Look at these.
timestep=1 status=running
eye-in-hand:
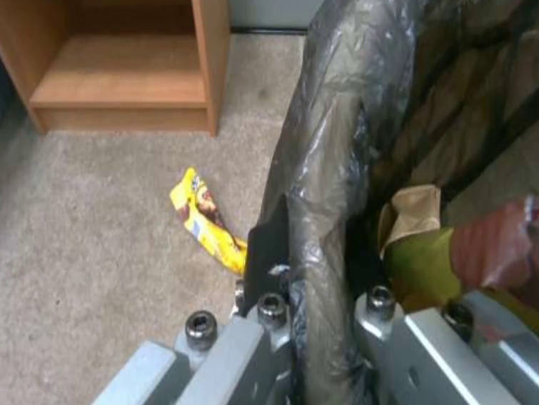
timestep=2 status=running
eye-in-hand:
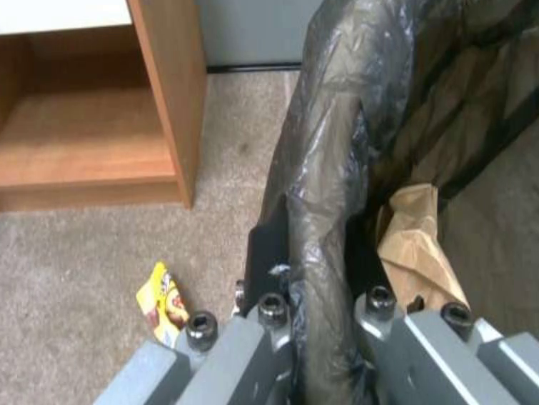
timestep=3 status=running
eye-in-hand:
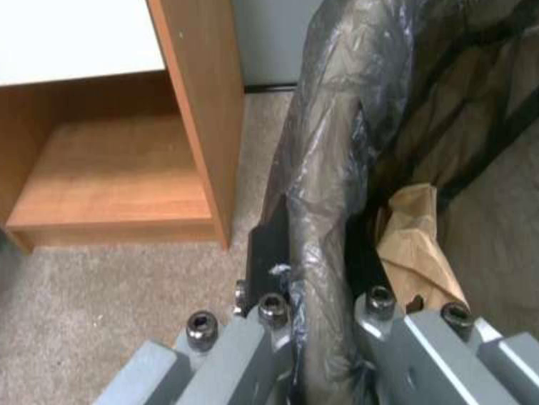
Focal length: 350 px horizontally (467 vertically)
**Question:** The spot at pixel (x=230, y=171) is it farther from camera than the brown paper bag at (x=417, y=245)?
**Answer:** yes

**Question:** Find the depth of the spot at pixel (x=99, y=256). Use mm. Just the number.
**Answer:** 617

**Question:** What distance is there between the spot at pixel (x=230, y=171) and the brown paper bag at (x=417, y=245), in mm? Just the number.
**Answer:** 439

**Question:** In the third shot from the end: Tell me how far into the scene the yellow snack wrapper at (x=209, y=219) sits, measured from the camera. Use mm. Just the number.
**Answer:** 596

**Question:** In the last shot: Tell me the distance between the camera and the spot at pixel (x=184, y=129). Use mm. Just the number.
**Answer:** 657

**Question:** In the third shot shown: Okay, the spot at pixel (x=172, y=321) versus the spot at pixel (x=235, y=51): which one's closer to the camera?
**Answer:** spot at pixel (x=172, y=321)

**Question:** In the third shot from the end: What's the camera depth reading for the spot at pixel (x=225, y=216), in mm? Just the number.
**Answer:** 648

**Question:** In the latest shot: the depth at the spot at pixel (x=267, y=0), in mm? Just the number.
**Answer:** 673

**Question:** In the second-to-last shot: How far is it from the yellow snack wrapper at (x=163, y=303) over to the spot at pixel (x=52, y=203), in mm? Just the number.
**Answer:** 310

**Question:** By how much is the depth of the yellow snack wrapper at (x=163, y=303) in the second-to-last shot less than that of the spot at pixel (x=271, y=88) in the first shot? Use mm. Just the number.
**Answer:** 329

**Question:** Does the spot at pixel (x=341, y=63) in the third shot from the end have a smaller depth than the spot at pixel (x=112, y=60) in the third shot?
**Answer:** yes

